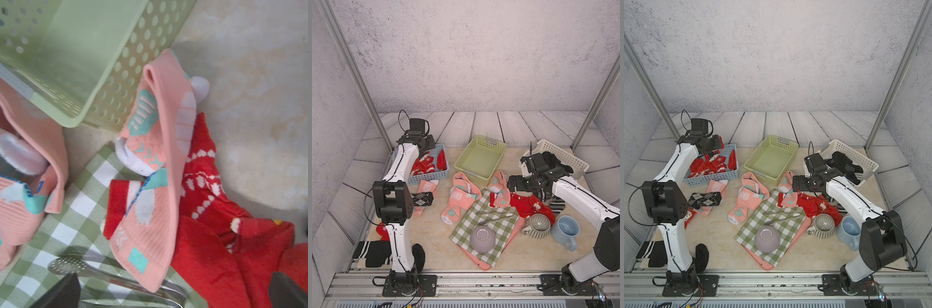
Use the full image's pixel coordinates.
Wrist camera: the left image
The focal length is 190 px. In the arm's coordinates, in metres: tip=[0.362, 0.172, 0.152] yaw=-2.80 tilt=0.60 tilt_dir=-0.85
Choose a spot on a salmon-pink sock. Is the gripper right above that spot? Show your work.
Salmon-pink sock: pixel (160, 167)
Going straight down, the gripper lands at: (201, 230)
Offset right in the image: about -0.048 m
Offset up in the image: about 0.059 m
Image right, in the arm's axes = (cos(yaw), sin(yaw)) = (cos(-2.80), sin(-2.80)) = (-0.942, -0.335)
Image up, in the arm's axes = (-sin(yaw), cos(yaw)) = (0.335, -0.942)
Move = offset right * image right + offset up * image up = -0.048 * (-0.942, -0.335) + 0.059 * (0.335, -0.942) = (0.065, -0.039) m
New position = tip + move = (0.362, 0.172) + (0.065, -0.039) = (0.427, 0.133) m
Length of the move = sqrt(0.065^2 + (-0.039)^2) = 0.076 m
Lined up (within 0.02 m)? 0.076 >= 0.02, so no
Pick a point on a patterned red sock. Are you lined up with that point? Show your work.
Patterned red sock: pixel (202, 173)
Going straight down, the gripper lands at: (201, 230)
Offset right in the image: about -0.001 m
Offset up in the image: about 0.053 m
Image right, in the arm's axes = (cos(yaw), sin(yaw)) = (cos(-2.80), sin(-2.80)) = (-0.942, -0.335)
Image up, in the arm's axes = (-sin(yaw), cos(yaw)) = (0.335, -0.942)
Move = offset right * image right + offset up * image up = -0.001 * (-0.942, -0.335) + 0.053 * (0.335, -0.942) = (0.019, -0.050) m
New position = tip + move = (0.362, 0.172) + (0.019, -0.050) = (0.381, 0.122) m
Length of the move = sqrt(0.019^2 + (-0.050)^2) = 0.053 m
Lined up (within 0.02 m)? 0.053 >= 0.02, so no
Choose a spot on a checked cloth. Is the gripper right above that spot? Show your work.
Checked cloth: pixel (70, 221)
Going straight down, the gripper lands at: (201, 230)
Offset right in the image: about -0.170 m
Offset up in the image: about -0.004 m
Image right, in the arm's axes = (cos(yaw), sin(yaw)) = (cos(-2.80), sin(-2.80)) = (-0.942, -0.335)
Image up, in the arm's axes = (-sin(yaw), cos(yaw)) = (0.335, -0.942)
Move = offset right * image right + offset up * image up = -0.170 * (-0.942, -0.335) + (-0.004) * (0.335, -0.942) = (0.159, 0.061) m
New position = tip + move = (0.362, 0.172) + (0.159, 0.061) = (0.521, 0.233) m
Length of the move = sqrt(0.159^2 + 0.061^2) = 0.170 m
Lined up (within 0.02 m)? 0.170 >= 0.02, so no
